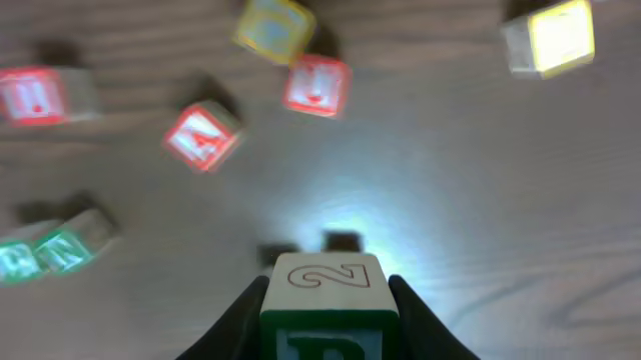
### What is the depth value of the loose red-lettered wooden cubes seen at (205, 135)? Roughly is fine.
7 inches

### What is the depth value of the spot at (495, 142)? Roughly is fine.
9 inches

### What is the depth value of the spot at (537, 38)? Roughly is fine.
7 inches

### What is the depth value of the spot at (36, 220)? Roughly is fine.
9 inches

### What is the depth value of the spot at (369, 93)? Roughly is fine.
8 inches

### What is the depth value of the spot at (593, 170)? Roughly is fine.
9 inches

